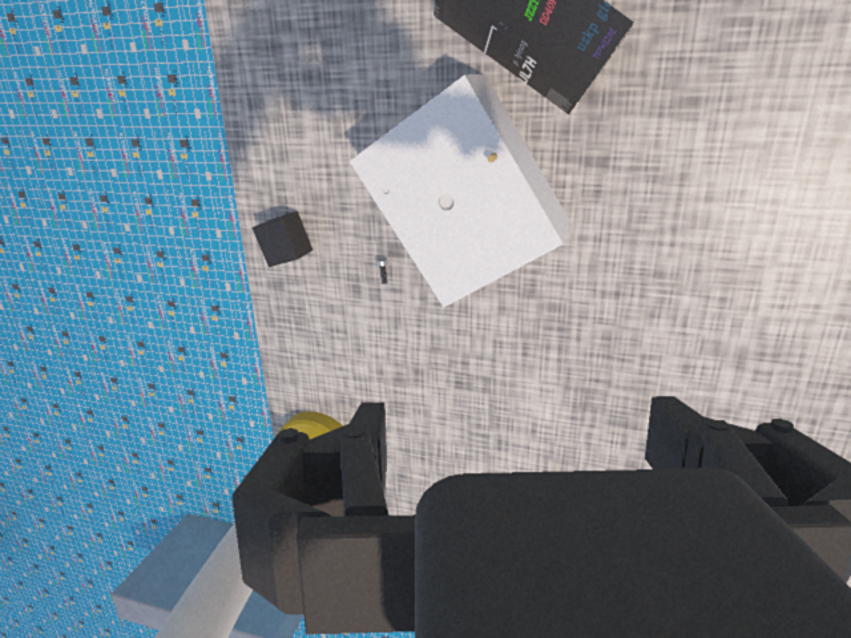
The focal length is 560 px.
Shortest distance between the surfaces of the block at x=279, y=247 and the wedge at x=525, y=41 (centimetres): 19.9 cm
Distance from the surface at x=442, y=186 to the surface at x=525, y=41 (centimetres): 10.9 cm
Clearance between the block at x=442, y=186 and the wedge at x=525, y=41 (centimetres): 1.1 cm
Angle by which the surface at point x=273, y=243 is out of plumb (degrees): 90°
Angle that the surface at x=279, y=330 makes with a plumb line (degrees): 90°
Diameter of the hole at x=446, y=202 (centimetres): 1.2 cm
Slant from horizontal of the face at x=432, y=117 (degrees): 0°
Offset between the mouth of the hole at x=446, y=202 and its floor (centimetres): 0.5 cm
